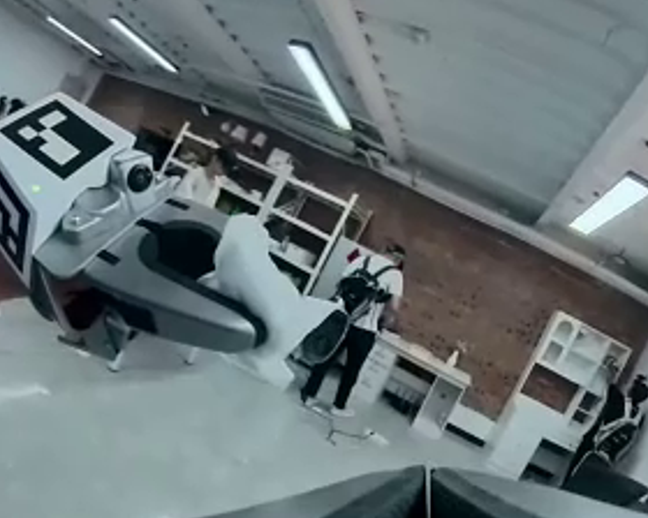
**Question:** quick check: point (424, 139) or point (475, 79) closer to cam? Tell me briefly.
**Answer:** In the comparison between point (424, 139) and point (475, 79), the closer to the camera is point (475, 79).

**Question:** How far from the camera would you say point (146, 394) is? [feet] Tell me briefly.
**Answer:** From the viewpoint of this photo, point (146, 394) is 8.1 feet away.

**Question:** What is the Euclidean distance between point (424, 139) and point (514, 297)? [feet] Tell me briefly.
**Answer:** Going straight from point (424, 139) to point (514, 297) covers 7.7 feet.

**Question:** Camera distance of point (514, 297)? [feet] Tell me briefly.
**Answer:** The estimated depth of point (514, 297) from the camera is 13.3 feet.

